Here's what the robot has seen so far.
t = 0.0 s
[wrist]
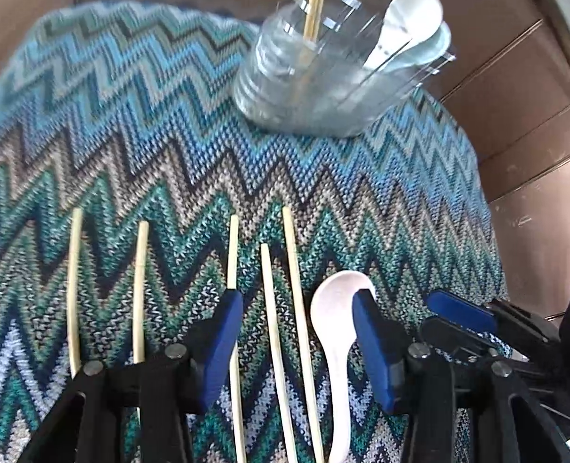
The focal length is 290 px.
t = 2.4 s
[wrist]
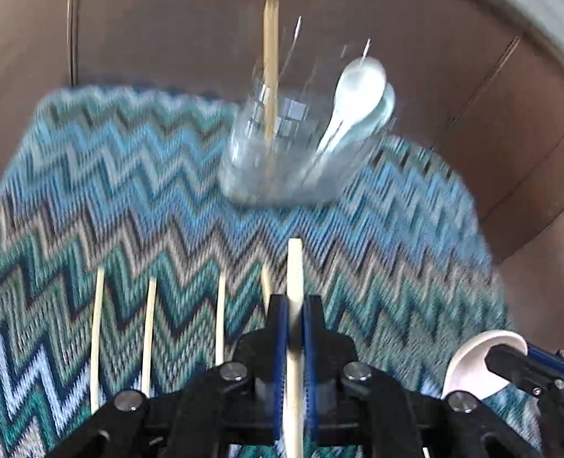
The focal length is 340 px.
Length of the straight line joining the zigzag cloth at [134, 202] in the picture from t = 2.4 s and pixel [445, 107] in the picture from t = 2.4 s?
0.448 metres.
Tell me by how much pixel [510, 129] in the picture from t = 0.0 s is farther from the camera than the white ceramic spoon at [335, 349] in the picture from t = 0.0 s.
0.278 metres.
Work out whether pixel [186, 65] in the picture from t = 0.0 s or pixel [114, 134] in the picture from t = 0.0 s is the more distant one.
Pixel [186, 65] in the picture from t = 0.0 s.
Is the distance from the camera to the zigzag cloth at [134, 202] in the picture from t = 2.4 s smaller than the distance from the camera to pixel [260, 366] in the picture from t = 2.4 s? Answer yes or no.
No.
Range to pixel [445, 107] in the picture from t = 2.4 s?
0.455 metres.
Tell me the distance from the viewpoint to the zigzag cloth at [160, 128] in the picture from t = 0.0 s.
0.188 metres.
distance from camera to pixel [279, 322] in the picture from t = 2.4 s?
0.108 metres.
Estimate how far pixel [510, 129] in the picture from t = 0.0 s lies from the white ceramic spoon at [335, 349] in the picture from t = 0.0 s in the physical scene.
0.614 metres.
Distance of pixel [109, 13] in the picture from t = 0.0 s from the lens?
0.195 metres.
